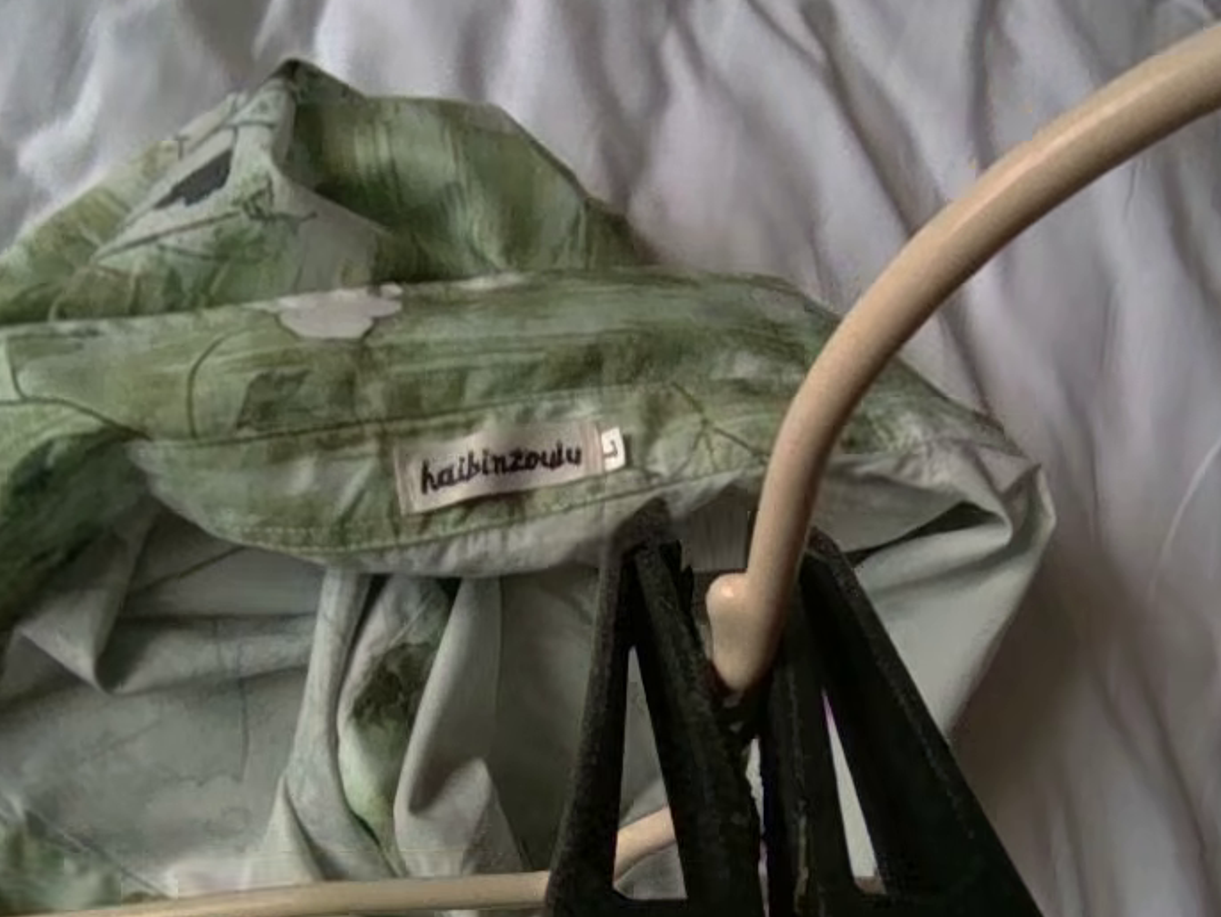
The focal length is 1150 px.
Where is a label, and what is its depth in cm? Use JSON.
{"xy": [511, 460], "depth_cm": 28.6}
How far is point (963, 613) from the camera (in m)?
0.32
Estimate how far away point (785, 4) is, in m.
0.43
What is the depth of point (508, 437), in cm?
28.6
